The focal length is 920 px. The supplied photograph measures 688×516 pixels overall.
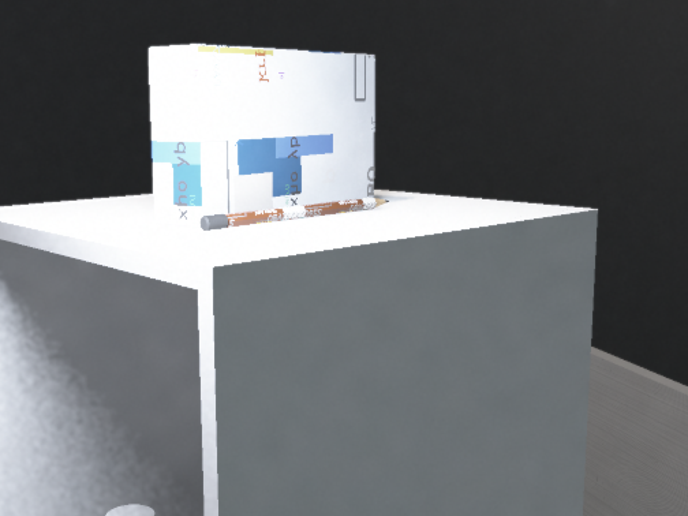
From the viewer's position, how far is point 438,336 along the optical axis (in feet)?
1.523

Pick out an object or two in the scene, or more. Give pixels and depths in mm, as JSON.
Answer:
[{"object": "pencil", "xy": [287, 213], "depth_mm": 502}, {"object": "box", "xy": [258, 129], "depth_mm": 506}]

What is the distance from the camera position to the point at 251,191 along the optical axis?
50.6 centimetres

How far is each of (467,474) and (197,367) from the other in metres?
0.265

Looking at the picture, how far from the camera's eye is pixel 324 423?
41.6 centimetres

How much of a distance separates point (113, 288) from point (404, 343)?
0.265 metres

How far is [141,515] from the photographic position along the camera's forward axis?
55.6 centimetres

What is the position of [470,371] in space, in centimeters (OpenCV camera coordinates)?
(6.6, 6.0, 48.5)

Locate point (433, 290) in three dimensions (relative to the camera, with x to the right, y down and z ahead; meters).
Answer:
(0.044, 0.016, 0.457)

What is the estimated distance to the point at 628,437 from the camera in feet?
3.650

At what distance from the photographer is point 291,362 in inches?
15.65

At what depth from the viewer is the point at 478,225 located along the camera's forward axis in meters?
0.480

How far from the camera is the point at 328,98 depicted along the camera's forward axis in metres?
0.557

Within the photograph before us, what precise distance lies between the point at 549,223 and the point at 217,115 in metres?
0.192
